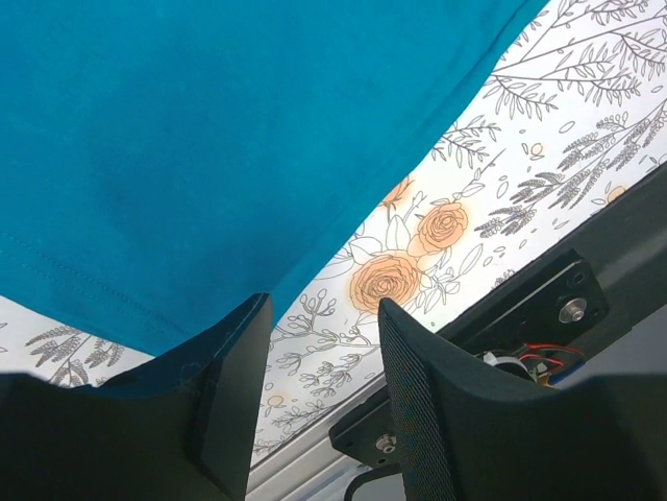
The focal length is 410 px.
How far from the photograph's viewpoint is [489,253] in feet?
0.724

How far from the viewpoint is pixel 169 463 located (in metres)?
0.060

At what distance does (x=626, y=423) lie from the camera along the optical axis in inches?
1.21

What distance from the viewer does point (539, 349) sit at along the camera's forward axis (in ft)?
0.905

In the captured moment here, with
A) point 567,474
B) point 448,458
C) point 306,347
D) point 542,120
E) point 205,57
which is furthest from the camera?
point 306,347

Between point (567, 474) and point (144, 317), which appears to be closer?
point (567, 474)

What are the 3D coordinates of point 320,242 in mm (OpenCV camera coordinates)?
(-2, -5, 189)

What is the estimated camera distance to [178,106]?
0.476ft

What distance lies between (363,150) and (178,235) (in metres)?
0.085

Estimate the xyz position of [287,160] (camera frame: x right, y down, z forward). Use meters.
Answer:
(-0.015, -0.038, 0.165)

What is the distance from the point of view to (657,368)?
0.337 meters

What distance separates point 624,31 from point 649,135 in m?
0.060

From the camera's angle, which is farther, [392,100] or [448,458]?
[392,100]

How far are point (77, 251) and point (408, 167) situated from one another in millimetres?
141

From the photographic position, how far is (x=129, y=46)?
132 mm

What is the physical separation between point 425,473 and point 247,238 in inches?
4.94

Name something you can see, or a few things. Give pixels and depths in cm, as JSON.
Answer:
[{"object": "black rail", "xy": [542, 303], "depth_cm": 25.1}]

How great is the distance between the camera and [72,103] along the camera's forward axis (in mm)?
136
